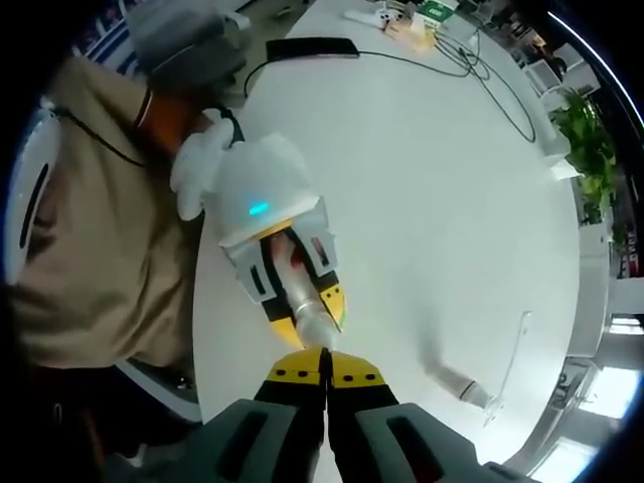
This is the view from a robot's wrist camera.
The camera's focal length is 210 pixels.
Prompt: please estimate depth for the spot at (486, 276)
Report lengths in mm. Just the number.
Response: 270

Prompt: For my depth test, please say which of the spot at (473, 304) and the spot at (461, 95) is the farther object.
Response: spot at (461, 95)

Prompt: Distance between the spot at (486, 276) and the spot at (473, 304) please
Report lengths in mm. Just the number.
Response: 52

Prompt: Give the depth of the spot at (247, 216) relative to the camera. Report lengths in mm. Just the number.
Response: 98

